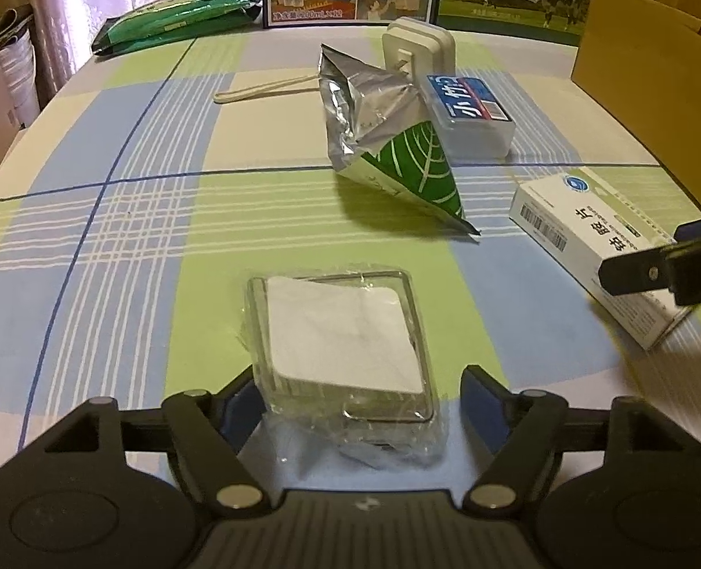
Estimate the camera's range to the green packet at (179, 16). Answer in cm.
42
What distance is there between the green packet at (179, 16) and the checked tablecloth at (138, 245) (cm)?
37
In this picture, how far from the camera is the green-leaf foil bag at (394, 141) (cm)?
23
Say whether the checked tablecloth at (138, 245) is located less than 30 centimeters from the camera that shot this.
Yes
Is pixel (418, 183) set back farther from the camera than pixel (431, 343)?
Yes
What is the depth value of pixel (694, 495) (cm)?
5
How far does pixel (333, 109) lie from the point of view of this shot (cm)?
28
